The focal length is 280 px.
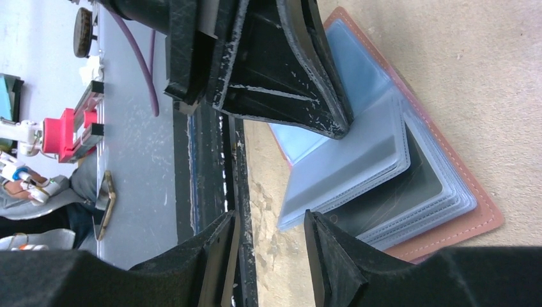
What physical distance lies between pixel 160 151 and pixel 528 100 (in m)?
0.401

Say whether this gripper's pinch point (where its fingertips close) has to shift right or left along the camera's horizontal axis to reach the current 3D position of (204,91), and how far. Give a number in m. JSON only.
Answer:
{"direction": "left", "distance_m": 0.036}

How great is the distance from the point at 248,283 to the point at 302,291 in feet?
0.227

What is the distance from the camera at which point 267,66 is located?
0.144 m

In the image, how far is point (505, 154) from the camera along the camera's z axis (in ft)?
0.413

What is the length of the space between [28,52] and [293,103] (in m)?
2.853

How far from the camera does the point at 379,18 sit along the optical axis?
17.3cm

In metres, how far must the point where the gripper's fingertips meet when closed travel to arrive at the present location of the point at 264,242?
0.110

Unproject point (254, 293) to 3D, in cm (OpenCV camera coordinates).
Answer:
(-2.0, 12.6, 25.5)

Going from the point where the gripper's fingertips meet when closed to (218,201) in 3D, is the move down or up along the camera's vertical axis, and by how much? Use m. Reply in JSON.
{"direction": "down", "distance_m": 0.021}

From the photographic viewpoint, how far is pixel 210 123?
313 millimetres

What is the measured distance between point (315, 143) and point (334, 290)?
0.392ft

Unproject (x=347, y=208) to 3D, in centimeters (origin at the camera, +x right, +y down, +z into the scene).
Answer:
(4.5, 3.3, 17.6)

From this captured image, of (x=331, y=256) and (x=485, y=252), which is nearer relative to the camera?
(x=485, y=252)

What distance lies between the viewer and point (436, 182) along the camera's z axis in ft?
0.445

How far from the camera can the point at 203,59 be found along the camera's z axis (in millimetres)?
139

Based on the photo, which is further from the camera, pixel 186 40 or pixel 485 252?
pixel 186 40

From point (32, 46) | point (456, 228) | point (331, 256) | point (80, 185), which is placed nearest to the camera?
point (331, 256)

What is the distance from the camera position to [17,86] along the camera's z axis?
2039 mm

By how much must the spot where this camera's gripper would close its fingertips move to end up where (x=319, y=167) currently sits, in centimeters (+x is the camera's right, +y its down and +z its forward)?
(3.1, -1.9, 3.4)

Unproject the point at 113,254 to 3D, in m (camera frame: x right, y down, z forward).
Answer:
(-0.333, 0.198, 0.562)

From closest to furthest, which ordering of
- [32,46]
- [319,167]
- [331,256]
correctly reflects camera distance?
1. [331,256]
2. [319,167]
3. [32,46]

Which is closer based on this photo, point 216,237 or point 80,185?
point 216,237

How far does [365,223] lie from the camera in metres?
0.164

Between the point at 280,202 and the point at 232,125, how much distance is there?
10.4 centimetres

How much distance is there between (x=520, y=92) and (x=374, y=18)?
0.092 m

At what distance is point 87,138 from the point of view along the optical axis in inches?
27.37
